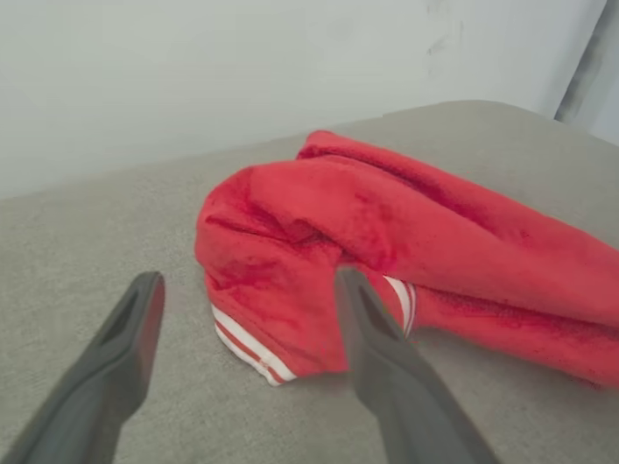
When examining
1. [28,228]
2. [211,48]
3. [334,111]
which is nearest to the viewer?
[28,228]

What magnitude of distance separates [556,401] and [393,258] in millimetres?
119

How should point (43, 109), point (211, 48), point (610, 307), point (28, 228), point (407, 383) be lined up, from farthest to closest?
point (211, 48) → point (43, 109) → point (28, 228) → point (610, 307) → point (407, 383)

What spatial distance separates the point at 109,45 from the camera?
1.584 ft

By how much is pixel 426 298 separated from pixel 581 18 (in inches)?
40.37

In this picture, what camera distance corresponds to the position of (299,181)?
0.24 metres

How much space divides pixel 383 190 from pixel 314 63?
0.47m

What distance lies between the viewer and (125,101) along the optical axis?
524 mm

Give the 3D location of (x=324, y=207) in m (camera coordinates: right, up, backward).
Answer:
(0.007, 0.012, -0.230)

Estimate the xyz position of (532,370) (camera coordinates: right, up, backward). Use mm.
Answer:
(126, -79, -249)

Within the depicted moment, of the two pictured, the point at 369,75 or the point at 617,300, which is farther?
the point at 369,75

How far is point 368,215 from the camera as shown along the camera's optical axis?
23.2cm

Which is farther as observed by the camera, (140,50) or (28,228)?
(140,50)

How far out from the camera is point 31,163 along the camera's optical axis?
495 millimetres

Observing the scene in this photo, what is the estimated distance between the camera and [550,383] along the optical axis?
244 millimetres

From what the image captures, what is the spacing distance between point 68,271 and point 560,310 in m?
0.28

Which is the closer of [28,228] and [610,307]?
[610,307]

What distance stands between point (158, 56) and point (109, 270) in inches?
13.74

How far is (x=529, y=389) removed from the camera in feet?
0.79

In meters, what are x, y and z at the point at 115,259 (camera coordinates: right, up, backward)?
(-0.134, -0.019, -0.282)

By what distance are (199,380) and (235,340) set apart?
0.090 ft

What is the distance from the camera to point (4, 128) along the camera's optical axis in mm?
461

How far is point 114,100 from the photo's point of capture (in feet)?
1.69
